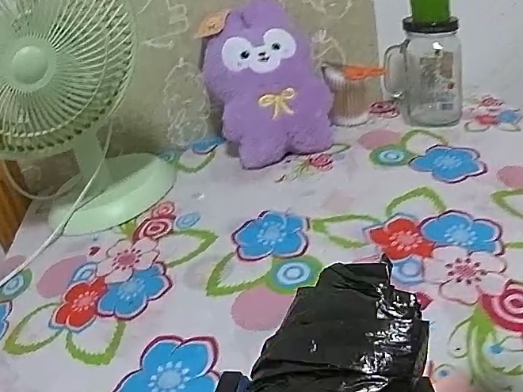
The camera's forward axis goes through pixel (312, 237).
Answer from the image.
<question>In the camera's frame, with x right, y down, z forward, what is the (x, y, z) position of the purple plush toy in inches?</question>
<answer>(-2.8, -8.8, 21.5)</answer>
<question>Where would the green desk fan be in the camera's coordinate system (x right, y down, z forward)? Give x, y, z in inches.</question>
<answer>(-10.2, -7.5, 13.8)</answer>
